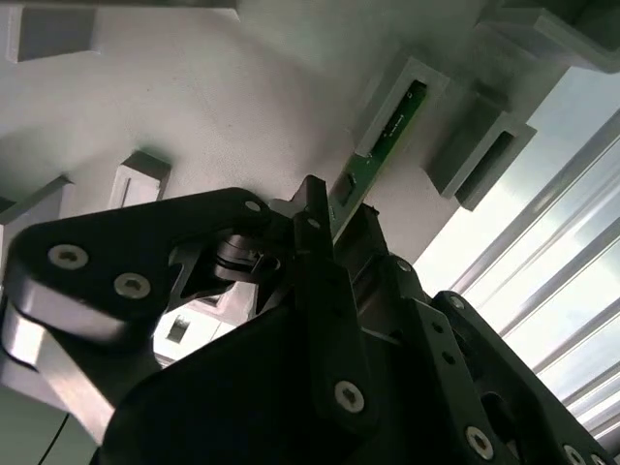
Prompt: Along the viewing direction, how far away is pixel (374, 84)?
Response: Looks like 14.4 cm.

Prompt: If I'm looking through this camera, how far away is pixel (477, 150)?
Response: Looks like 13.4 cm.

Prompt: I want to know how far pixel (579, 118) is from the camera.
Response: 15.5 cm or so.

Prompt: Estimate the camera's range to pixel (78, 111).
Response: Depth: 15.3 cm.

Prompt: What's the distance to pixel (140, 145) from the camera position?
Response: Roughly 15.9 cm from the viewpoint.

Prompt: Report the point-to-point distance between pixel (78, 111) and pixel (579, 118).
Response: Approximately 20.3 cm.

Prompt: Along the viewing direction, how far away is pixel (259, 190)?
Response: Its depth is about 16.7 cm.

